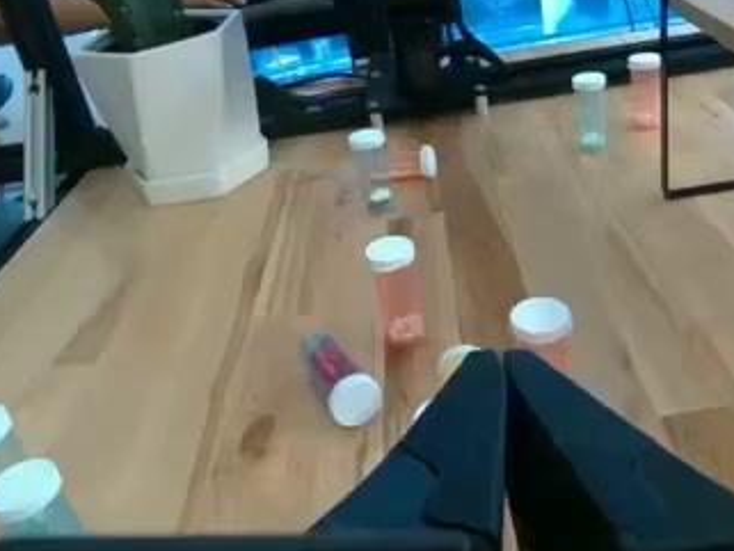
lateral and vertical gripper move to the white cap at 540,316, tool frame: 1.3 inches right, then 3.4 inches down
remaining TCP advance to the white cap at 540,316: 8.0 inches
